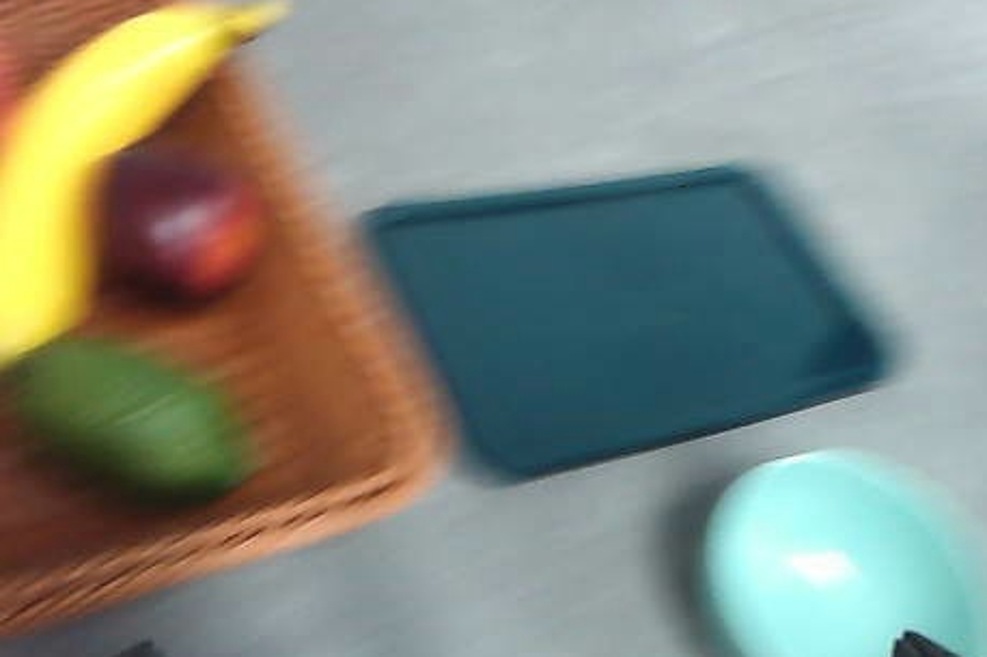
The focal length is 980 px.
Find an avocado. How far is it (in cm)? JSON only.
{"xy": [132, 418], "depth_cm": 33.6}
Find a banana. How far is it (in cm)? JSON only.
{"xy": [22, 272], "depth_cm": 36.8}
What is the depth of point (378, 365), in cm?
37.3
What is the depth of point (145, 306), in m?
0.413
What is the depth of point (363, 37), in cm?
56.1
